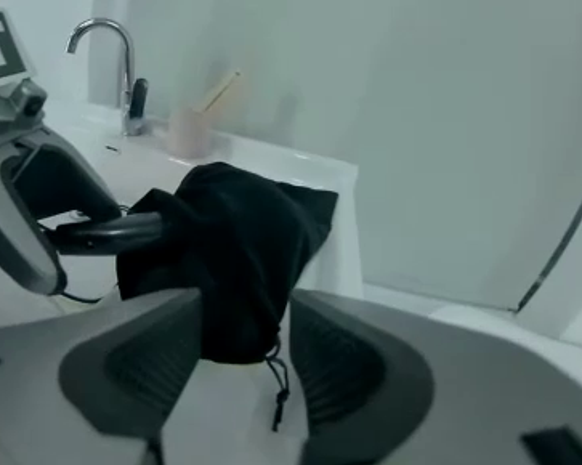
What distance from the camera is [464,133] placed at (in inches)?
20.04

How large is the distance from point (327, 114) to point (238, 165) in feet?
0.845

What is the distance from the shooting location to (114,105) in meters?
0.551

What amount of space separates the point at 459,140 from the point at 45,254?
2.387ft

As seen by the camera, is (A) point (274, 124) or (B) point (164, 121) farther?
(A) point (274, 124)

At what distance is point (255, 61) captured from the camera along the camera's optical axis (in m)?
0.482

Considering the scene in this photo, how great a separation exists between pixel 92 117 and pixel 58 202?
518 mm

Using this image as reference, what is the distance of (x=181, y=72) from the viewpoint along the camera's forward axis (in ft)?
1.673

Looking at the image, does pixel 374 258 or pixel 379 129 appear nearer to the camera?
pixel 379 129

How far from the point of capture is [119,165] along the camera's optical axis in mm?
420

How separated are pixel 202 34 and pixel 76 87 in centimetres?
43.6

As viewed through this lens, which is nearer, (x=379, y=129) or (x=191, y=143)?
(x=191, y=143)

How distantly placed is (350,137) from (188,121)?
1.242 feet

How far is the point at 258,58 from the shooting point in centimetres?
47.6

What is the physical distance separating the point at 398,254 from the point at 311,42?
1.986 ft

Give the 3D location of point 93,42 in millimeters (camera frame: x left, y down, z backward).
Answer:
(535, -504, -387)

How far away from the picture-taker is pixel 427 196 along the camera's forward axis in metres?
0.606

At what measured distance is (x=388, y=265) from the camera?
2.395 feet

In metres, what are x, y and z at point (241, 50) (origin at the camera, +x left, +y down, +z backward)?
(0.106, -0.437, -0.468)

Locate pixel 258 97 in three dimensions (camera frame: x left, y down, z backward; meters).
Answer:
(0.070, -0.330, -0.528)

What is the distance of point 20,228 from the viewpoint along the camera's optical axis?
0.084m
